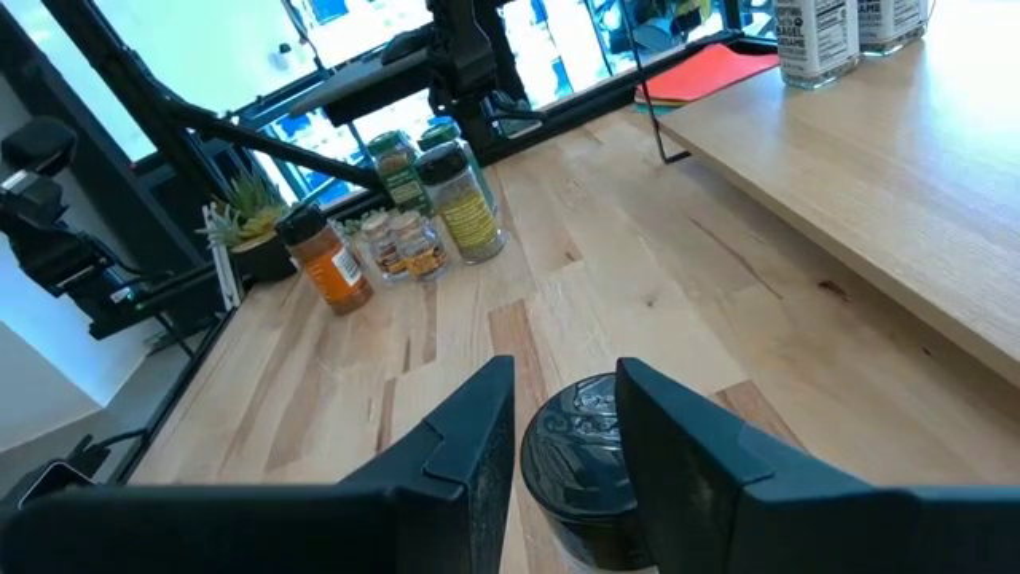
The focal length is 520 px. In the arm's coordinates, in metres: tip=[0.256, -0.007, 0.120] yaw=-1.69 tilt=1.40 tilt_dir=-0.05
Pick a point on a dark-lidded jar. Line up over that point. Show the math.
Dark-lidded jar: pixel (582, 463)
Spot straight below the gripper: (601, 452)
Offset right in the image ≈ -0.005 m
Offset up in the image ≈ -0.002 m
Image right, in the arm's axes = (cos(yaw), sin(yaw)) = (cos(-1.69), sin(-1.69)) = (-0.119, -0.993)
Image up, in the arm's axes = (-sin(yaw), cos(yaw)) = (0.993, -0.119)
Move = offset right × image right + offset up × image up = -0.005 × (-0.119, -0.993) + (-0.002) × (0.993, -0.119) = (-0.001, 0.005) m
Goal = tip + move = (0.256, -0.007) + (-0.001, 0.005) = (0.255, -0.002) m
Distance to move = √((-0.001)² + 0.005²) = 0.005 m
Lined up already (within 0.02 m)? 0.005 < 0.02, so yes
